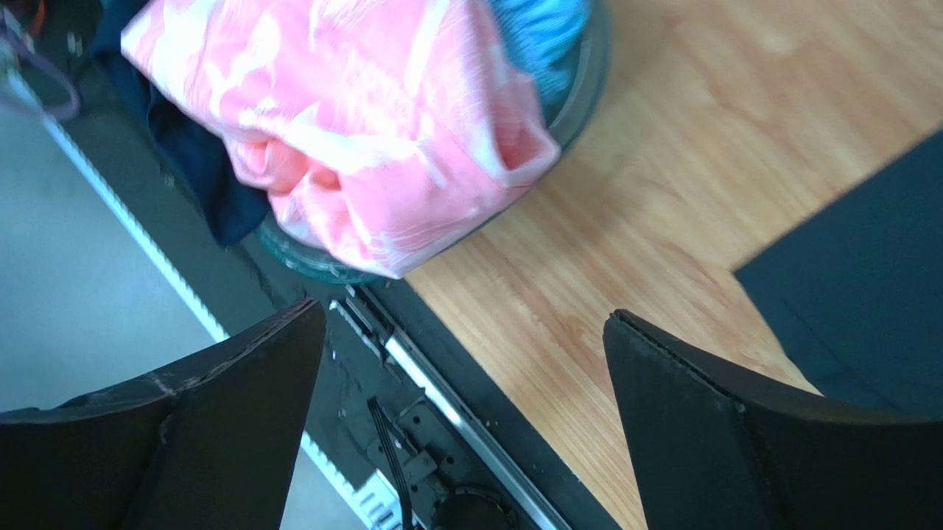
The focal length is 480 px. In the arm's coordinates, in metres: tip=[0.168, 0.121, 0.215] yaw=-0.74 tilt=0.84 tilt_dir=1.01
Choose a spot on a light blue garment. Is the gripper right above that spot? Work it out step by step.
Light blue garment: at (541, 24)
Going straight down, the gripper lands at: (521, 269)
Gap right in the picture ~ 0.019 m
Gap up in the picture ~ 0.131 m
Picture right, in the arm's axes = (cos(yaw), sin(yaw)) = (cos(-0.74), sin(-0.74)) = (0.738, -0.674)
Picture up, in the arm's axes = (-sin(yaw), cos(yaw)) = (0.674, 0.738)
Move = gap right * picture right + gap up * picture up = 0.019 * (0.738, -0.674) + 0.131 * (0.674, 0.738) = (0.102, 0.084) m
Goal = tip + move = (0.168, 0.121) + (0.102, 0.084) = (0.270, 0.205) m
Length of the move = sqrt(0.102**2 + 0.084**2) = 0.132 m
Lined up (within 0.02 m)? 0.132 >= 0.02, so no
